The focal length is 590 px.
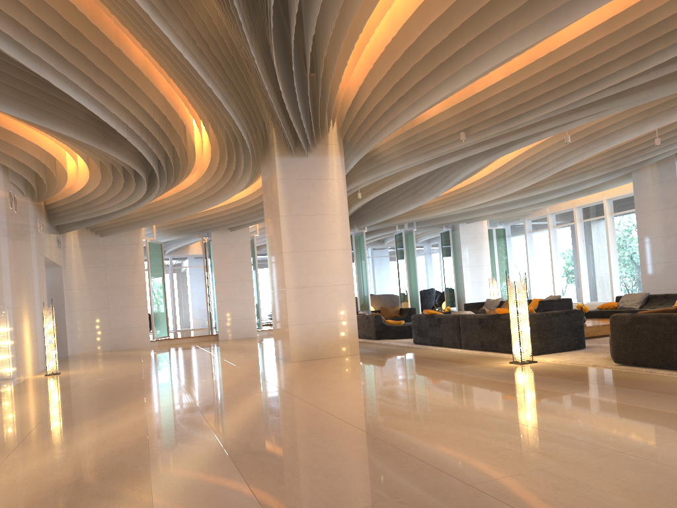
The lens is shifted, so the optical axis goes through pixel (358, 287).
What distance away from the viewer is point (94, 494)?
10.9ft

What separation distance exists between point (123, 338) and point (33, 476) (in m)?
15.3

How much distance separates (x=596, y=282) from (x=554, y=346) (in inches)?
494

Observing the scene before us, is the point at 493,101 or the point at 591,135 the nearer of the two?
the point at 493,101

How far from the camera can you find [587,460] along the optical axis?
3207 millimetres

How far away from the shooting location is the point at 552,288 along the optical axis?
848 inches

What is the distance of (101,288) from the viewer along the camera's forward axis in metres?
18.0

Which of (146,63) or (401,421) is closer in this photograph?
(401,421)

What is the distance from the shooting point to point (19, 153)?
9890 mm

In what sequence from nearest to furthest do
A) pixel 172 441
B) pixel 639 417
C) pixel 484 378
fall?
pixel 639 417 < pixel 172 441 < pixel 484 378

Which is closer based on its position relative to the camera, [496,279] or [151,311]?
[151,311]

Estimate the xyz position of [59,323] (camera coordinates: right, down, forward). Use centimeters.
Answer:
(-872, 103, 1706)

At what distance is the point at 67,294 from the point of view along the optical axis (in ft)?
58.1

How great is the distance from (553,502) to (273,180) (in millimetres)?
8484

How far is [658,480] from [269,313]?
25125 millimetres

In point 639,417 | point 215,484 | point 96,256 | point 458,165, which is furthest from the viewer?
point 96,256

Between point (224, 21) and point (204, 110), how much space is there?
8.27 feet

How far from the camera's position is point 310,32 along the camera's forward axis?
6145mm

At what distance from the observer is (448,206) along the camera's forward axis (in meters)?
18.5

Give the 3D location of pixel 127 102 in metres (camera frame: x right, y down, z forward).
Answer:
(-3.00, -2.41, 7.61)

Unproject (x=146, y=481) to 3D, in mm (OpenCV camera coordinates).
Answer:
(-1260, 1151, 3479)

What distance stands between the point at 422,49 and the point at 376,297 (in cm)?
1755

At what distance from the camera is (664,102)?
9.60 meters
